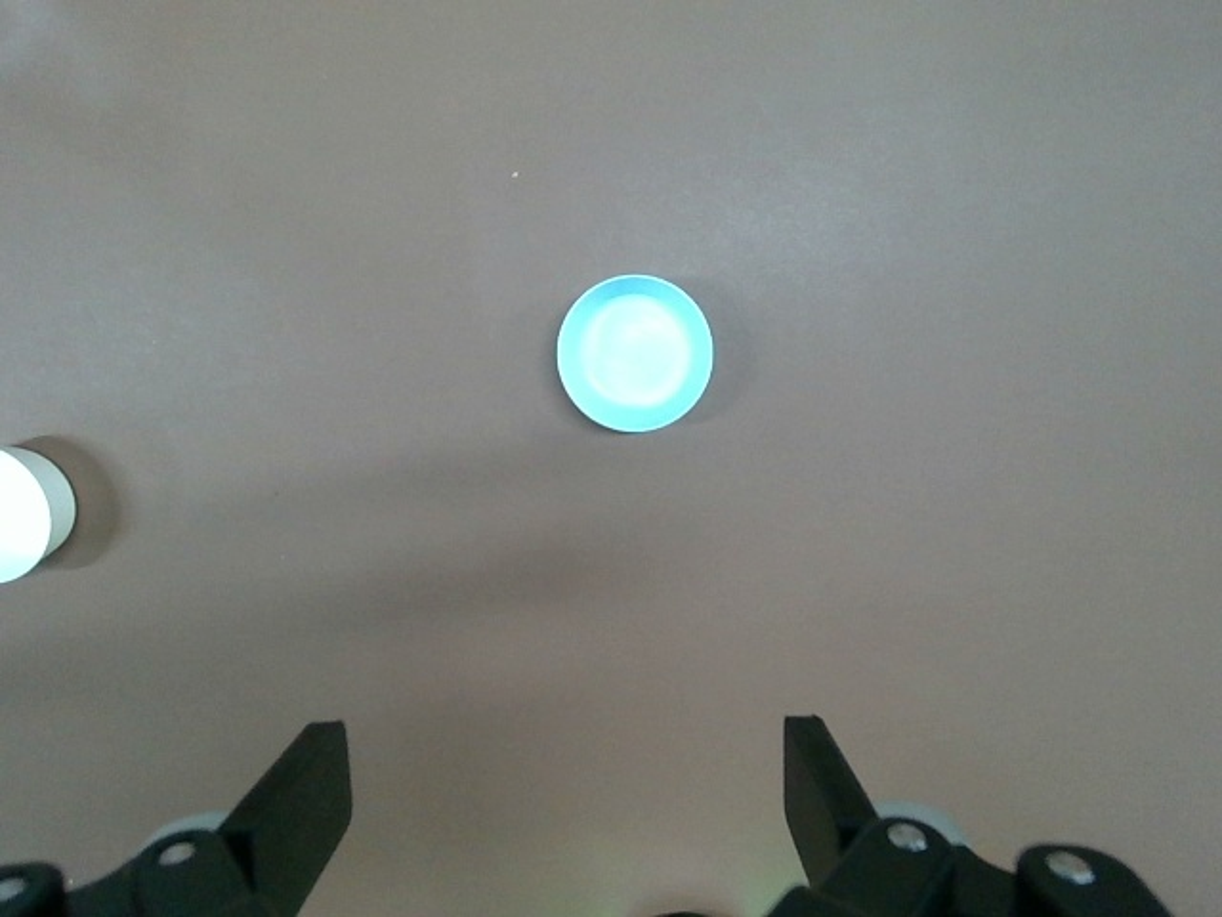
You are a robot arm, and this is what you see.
For a two-finger grasp, how wide is the blue bowl?
[1] 7 centimeters [2] 4 centimeters [3] 23 centimeters [4] 12 centimeters
[4] 12 centimeters

Tell me the distance from the viewpoint to the blue bowl.
[1] 128 centimeters [2] 29 centimeters [3] 270 centimeters [4] 61 centimeters
[4] 61 centimeters

